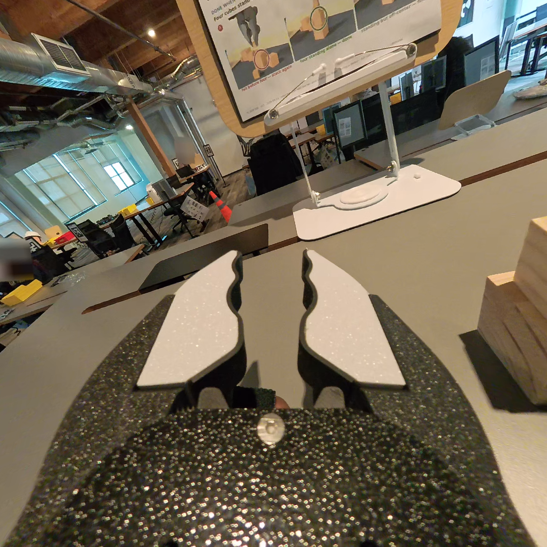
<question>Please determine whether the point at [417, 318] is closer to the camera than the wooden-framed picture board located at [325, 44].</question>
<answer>yes</answer>
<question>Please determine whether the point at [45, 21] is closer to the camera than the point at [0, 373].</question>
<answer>no</answer>
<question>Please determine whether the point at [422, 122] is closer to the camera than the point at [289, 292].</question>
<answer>no</answer>
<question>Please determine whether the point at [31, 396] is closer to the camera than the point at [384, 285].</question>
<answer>no</answer>
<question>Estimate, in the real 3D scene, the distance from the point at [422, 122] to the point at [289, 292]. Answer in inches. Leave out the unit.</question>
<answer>101.0</answer>
